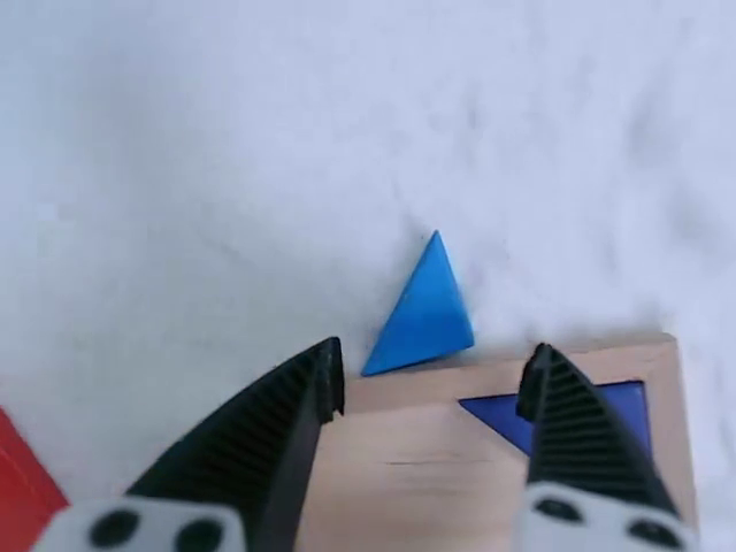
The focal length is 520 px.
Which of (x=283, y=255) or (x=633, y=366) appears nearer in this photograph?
(x=633, y=366)

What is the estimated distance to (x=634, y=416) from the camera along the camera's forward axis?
5.36 inches

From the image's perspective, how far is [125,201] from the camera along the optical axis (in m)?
0.17

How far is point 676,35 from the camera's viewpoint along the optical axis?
13.0 centimetres

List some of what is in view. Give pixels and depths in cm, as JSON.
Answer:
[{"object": "light blue triangle", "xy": [424, 314], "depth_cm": 14.2}, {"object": "tray", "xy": [426, 461], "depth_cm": 15.9}]

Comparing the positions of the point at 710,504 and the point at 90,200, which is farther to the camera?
the point at 90,200

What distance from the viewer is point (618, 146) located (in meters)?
0.14

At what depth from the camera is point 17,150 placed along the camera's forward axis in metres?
0.17

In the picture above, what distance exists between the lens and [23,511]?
0.614 feet

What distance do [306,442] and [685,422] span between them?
99mm

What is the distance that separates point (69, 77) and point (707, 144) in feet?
0.61

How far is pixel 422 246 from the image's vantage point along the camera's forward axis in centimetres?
15.0

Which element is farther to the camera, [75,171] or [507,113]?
[75,171]

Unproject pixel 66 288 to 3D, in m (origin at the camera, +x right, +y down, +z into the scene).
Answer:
(-0.105, 0.004, 0.175)

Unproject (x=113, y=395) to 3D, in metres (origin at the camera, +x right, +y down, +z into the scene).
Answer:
(-0.091, 0.041, 0.178)

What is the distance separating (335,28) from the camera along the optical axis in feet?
0.48

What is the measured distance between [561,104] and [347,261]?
0.239ft

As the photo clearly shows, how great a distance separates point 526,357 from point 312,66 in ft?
0.34
